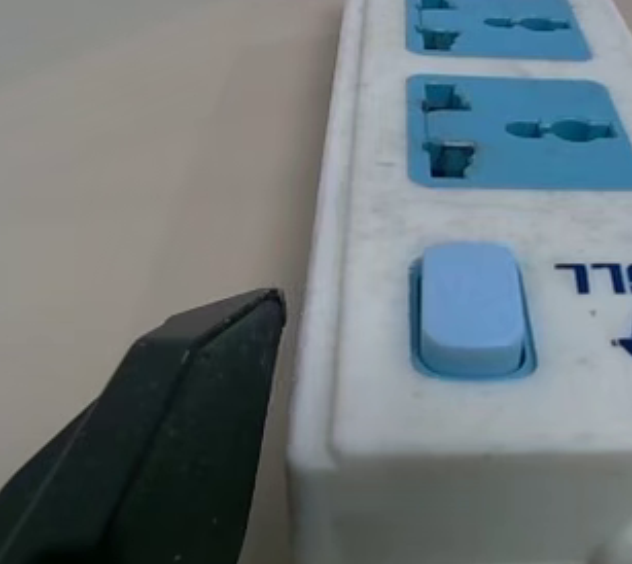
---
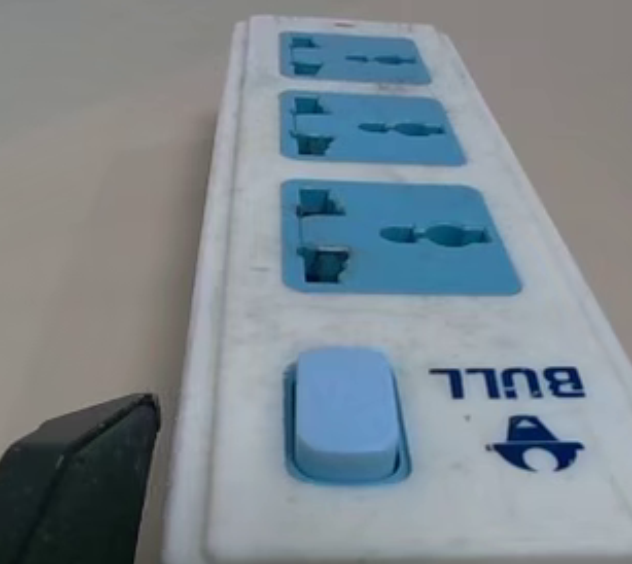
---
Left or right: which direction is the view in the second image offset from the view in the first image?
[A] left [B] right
B
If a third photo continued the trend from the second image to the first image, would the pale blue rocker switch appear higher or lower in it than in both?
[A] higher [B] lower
A
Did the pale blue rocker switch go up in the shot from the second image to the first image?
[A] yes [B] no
A
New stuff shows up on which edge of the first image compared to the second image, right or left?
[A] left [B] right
A
